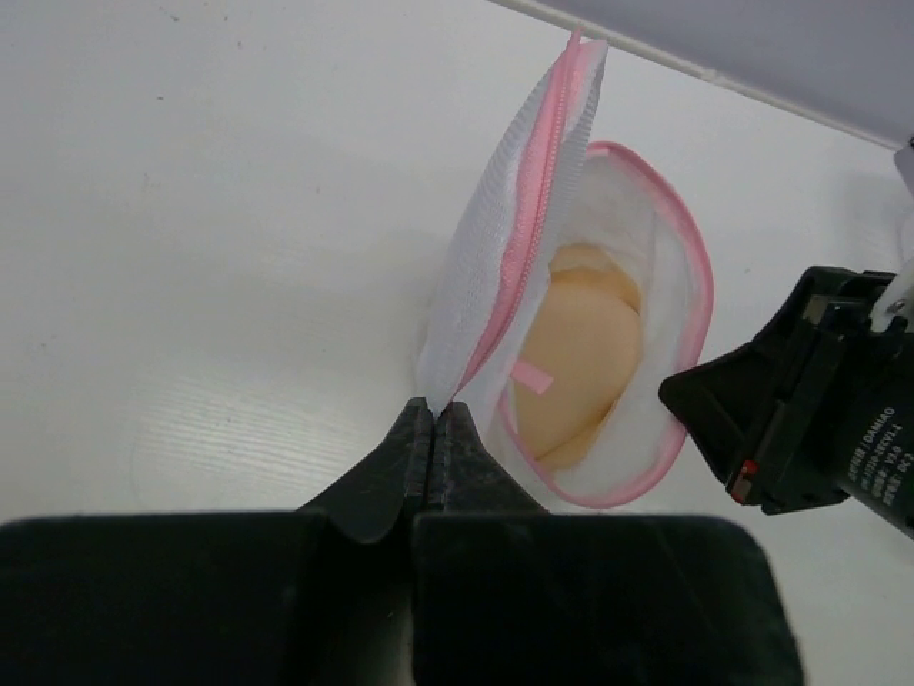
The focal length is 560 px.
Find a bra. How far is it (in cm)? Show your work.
Position in the image: (577, 349)
Endpoints: (541, 465), (613, 260)
Span in the image = sqrt((613 - 541)**2 + (465 - 260)**2) = 217 px
Actual span ~ 14.3 cm
Depth = focal length * actual span / span in the image = 560 * 14.3 / 217 = 36.9 cm
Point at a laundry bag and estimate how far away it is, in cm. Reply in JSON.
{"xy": [650, 309], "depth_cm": 36.3}
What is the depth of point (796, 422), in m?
0.20
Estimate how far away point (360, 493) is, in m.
0.09
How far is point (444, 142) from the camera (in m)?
0.45
